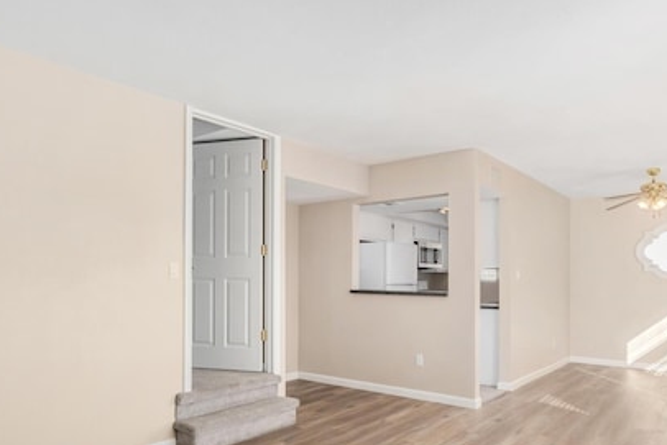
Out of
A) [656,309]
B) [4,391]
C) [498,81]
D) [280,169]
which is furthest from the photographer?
[656,309]

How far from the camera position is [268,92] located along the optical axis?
3455 mm

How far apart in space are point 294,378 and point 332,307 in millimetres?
1050

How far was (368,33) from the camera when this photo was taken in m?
2.60

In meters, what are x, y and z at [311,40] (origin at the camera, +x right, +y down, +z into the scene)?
(-0.11, -0.95, 2.69)

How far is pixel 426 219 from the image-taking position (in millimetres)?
8358

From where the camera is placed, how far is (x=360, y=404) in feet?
15.5

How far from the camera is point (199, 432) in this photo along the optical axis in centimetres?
334

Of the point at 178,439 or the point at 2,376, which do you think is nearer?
the point at 2,376

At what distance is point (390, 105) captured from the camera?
12.0 feet

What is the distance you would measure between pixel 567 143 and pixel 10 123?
14.1 ft

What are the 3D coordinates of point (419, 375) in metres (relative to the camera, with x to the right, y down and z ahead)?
(0.90, 1.59, 4.95)

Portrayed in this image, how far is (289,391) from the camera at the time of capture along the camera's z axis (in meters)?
5.32

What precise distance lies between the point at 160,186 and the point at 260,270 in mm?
1207

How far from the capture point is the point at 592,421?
13.6 feet

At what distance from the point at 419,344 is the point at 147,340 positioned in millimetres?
2756

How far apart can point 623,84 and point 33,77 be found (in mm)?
3581

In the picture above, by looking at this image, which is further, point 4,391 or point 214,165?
point 214,165

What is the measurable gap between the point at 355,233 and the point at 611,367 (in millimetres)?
4284

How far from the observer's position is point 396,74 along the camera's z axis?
3.10 metres

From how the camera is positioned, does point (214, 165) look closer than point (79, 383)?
No

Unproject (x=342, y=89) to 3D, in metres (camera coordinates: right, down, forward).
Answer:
(0.06, -0.87, 3.36)

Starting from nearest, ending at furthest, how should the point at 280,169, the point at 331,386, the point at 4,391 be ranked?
the point at 4,391, the point at 280,169, the point at 331,386
